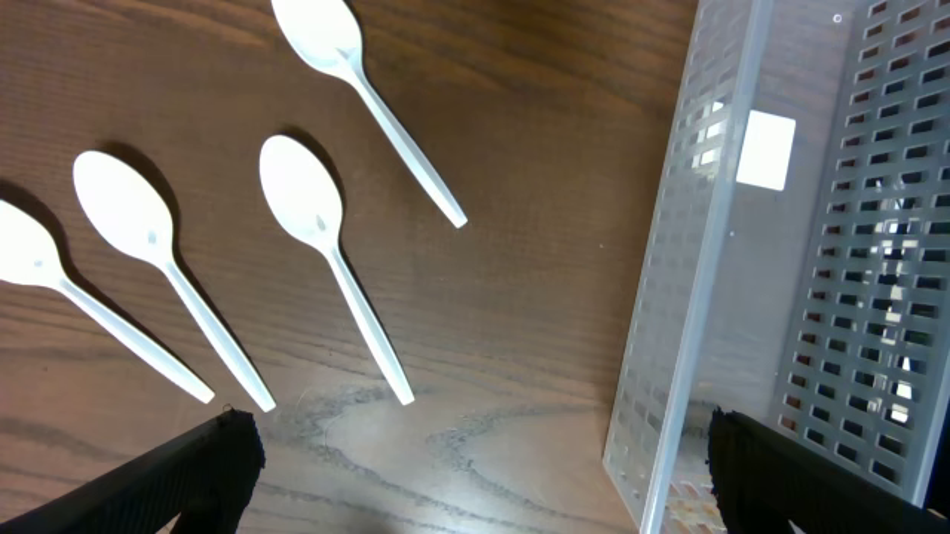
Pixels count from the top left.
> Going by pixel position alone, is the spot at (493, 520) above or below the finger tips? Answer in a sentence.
In the shot, the spot at (493, 520) is below the finger tips.
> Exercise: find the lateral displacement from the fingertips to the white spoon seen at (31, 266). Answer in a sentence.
The left/right gap between the gripper fingers and the white spoon seen at (31, 266) measures 24.0cm left.
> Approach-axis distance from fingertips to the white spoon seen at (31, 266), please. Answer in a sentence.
The fingertips would come level with the white spoon seen at (31, 266) after a forward move of 15.9cm.
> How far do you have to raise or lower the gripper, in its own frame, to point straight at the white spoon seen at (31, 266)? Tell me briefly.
The gripper should go 4.0cm down.
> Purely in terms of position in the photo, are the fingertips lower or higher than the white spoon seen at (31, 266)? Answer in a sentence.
The fingertips are lower in the photo.
